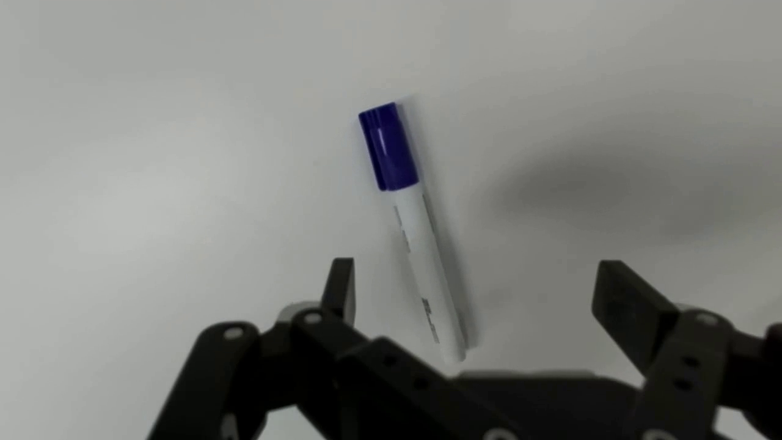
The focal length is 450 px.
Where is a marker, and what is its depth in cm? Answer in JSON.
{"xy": [394, 172], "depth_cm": 20.2}
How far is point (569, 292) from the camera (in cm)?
21.7
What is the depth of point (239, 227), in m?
0.237
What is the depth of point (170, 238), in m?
0.245
